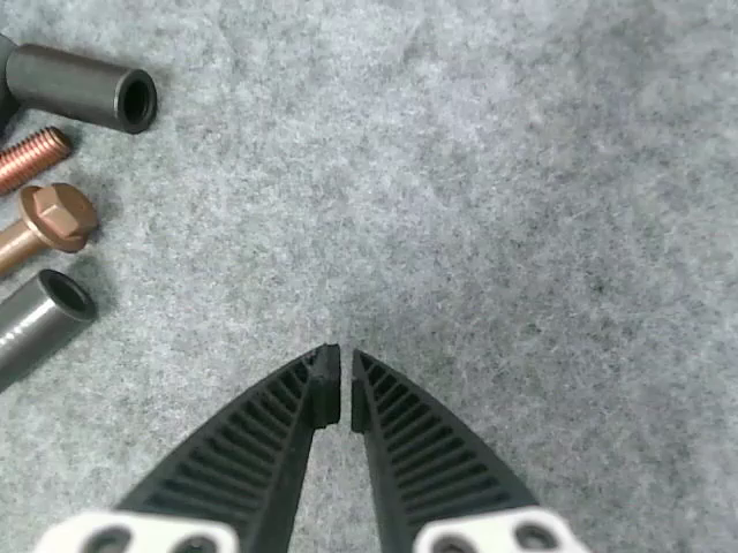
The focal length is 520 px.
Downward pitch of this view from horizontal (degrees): 82
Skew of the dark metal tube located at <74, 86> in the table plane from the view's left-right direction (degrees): 15
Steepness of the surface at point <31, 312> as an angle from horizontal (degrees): 2
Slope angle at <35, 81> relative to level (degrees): 23
